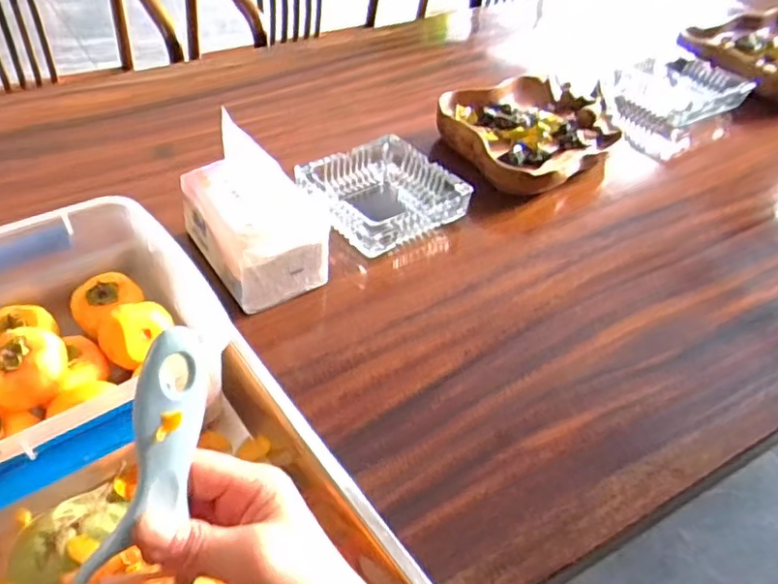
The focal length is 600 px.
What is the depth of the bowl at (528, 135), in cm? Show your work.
Edge pixels: (439, 132), (622, 132)
Real size: about 25.5 cm
Size in the image = 622 - 439 = 183 px
Depth = focal length * real size / size in the image = 600 * 25.5 / 183 = 83.6 cm
